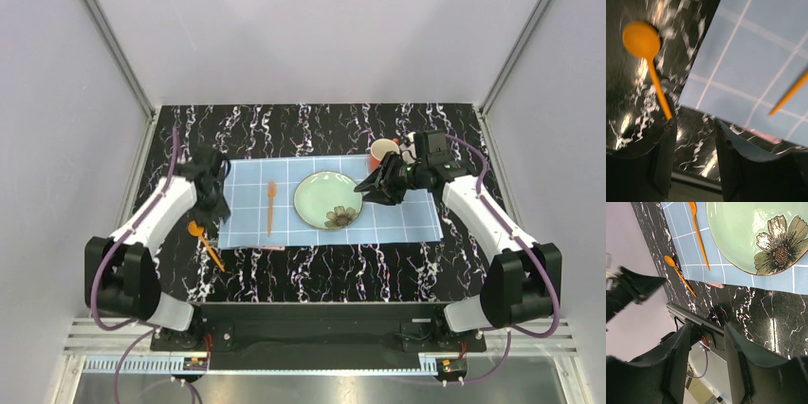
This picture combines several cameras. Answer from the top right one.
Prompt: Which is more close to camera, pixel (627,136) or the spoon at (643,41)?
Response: the spoon at (643,41)

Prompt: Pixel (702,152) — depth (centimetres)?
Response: 30.0 centimetres or so.

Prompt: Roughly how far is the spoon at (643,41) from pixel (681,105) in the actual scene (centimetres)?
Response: I get 10.3 centimetres.

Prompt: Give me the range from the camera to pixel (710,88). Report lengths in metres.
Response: Depth: 0.230 metres.

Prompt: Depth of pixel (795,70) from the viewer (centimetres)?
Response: I'd say 22.6 centimetres.

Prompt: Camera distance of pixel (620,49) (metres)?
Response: Around 0.201 metres.

